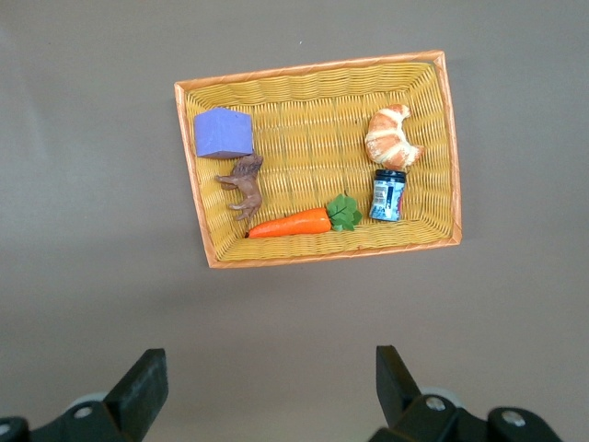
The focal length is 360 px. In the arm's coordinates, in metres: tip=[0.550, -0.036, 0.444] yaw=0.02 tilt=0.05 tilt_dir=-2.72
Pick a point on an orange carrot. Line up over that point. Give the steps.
Orange carrot: at (314, 220)
Where the gripper would land: (299, 224)
Offset right in the picture ≈ 0.025 m
Offset up in the picture ≈ 0.006 m
Picture right, in the arm's axes = (cos(yaw), sin(yaw)) = (cos(0.02), sin(0.02)) = (1.000, 0.020)
Picture up, in the arm's axes = (-sin(yaw), cos(yaw)) = (-0.020, 1.000)
Move = offset right · picture right + offset up · picture up = 0.025 · (1.000, 0.020) + 0.006 · (-0.020, 1.000) = (0.025, 0.007) m
Goal = tip + move = (0.550, -0.036) + (0.025, 0.007) = (0.575, -0.029) m
Length of the move = √(0.025² + 0.007²) = 0.026 m
Lined up to begin with (within 0.02 m)? 0.026 ≥ 0.02, so no
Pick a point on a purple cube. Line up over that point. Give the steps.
Purple cube: at (222, 129)
Where the gripper would land: (299, 224)
Offset right in the picture ≈ -0.104 m
Offset up in the picture ≈ 0.144 m
Picture right, in the arm's axes = (cos(yaw), sin(yaw)) = (cos(0.02), sin(0.02)) = (1.000, 0.020)
Picture up, in the arm's axes = (-sin(yaw), cos(yaw)) = (-0.020, 1.000)
Move = offset right · picture right + offset up · picture up = -0.104 · (1.000, 0.020) + 0.144 · (-0.020, 1.000) = (-0.107, 0.142) m
Goal = tip + move = (0.550, -0.036) + (-0.107, 0.142) = (0.443, 0.106) m
Length of the move = √((-0.107)² + 0.142²) = 0.178 m
Lined up to begin with (within 0.02 m)? 0.178 ≥ 0.02, so no
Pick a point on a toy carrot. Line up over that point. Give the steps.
Toy carrot: at (342, 215)
Where the gripper would land: (299, 224)
Offset right in the picture ≈ 0.069 m
Offset up in the picture ≈ 0.015 m
Picture right, in the arm's axes = (cos(yaw), sin(yaw)) = (cos(0.02), sin(0.02)) = (1.000, 0.020)
Picture up, in the arm's axes = (-sin(yaw), cos(yaw)) = (-0.020, 1.000)
Move = offset right · picture right + offset up · picture up = 0.069 · (1.000, 0.020) + 0.015 · (-0.020, 1.000) = (0.069, 0.016) m
Goal = tip + move = (0.550, -0.036) + (0.069, 0.016) = (0.619, -0.020) m
Length of the move = √(0.069² + 0.016²) = 0.071 m
Lined up to begin with (within 0.02 m)? 0.071 ≥ 0.02, so no
